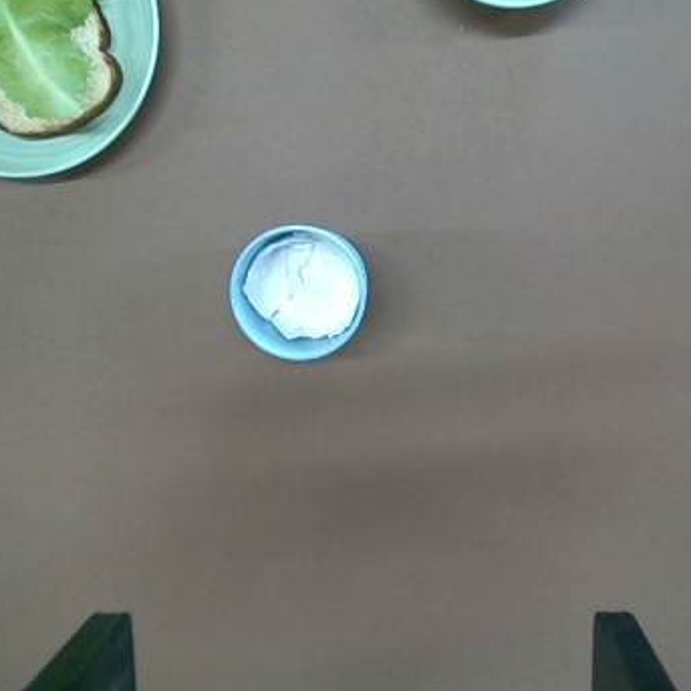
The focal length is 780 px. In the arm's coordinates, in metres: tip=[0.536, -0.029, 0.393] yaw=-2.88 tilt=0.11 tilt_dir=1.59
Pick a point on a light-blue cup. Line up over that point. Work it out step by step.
Light-blue cup: pixel (254, 325)
Where the gripper would land: (416, 310)
Offset right in the picture ≈ -0.100 m
Offset up in the picture ≈ 0.004 m
Picture right, in the arm's axes = (cos(yaw), sin(yaw)) = (cos(-2.88), sin(-2.88)) = (-0.966, -0.259)
Picture up, in the arm's axes = (-sin(yaw), cos(yaw)) = (0.259, -0.966)
Move = offset right · picture right + offset up · picture up = -0.100 · (-0.966, -0.259) + 0.004 · (0.259, -0.966) = (0.098, 0.022) m
New position = tip + move = (0.536, -0.029) + (0.098, 0.022) = (0.634, -0.007) m
Distance to move = √(0.098² + 0.022²) = 0.100 m
Already lined up (within 0.02 m)? 0.100 ≥ 0.02, so no
